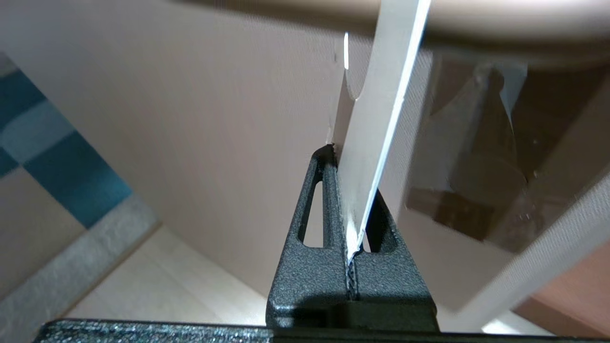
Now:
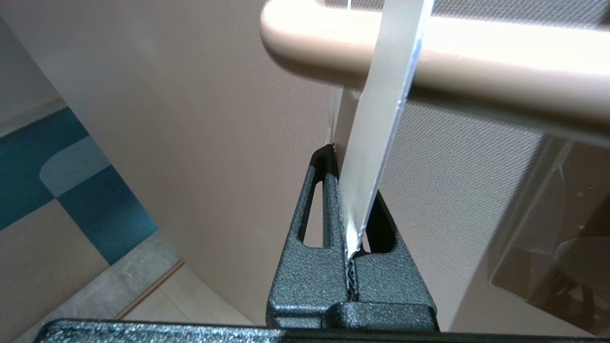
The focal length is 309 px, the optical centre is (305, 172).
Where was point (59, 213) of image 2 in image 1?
[26, 180]
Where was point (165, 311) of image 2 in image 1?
[147, 269]
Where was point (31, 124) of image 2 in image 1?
out of view
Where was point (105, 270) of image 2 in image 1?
[82, 234]
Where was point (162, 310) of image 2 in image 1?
[143, 270]
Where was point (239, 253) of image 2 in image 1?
[209, 208]
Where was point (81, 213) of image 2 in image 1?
[50, 180]
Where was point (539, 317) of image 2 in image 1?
[455, 239]
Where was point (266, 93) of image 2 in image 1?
[205, 38]
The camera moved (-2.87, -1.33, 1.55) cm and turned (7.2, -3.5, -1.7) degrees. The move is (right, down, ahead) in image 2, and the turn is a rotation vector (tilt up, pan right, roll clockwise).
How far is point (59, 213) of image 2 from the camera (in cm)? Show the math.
In image 1: (26, 180)
Lens distortion: small
With the camera's turn undone = (26, 180) rotated by (-7.2, 3.5, 1.7) degrees = (56, 210)
Parallax in x = 56 - 59 = -3 px, too small to triangulate
Estimated depth ≈ 154.9 cm
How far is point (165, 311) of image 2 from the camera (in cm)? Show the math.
In image 1: (147, 269)
Lens distortion: small
With the camera's turn undone = (147, 269) rotated by (-7.2, 3.5, 1.7) degrees = (160, 305)
Parallax in y = 305 - 311 = -6 px, too small to triangulate
Estimated depth ≈ 108.2 cm
